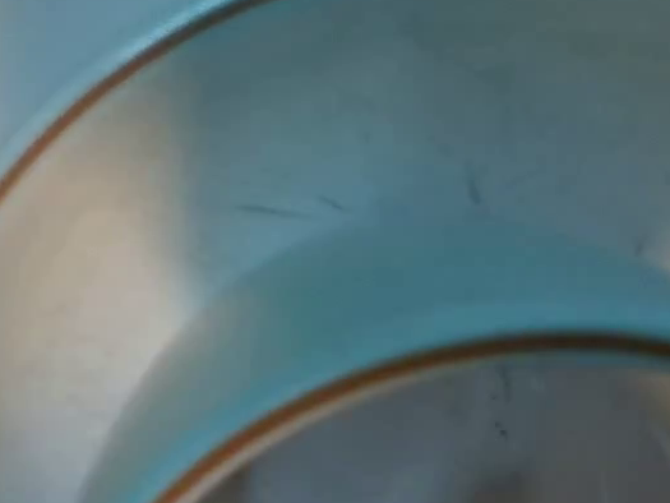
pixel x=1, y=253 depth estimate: 14 centimeters
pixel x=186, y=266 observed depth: 14 centimeters
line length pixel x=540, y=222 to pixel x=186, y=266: 4 centimeters
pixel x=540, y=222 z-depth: 15 centimeters
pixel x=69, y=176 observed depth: 14 centimeters
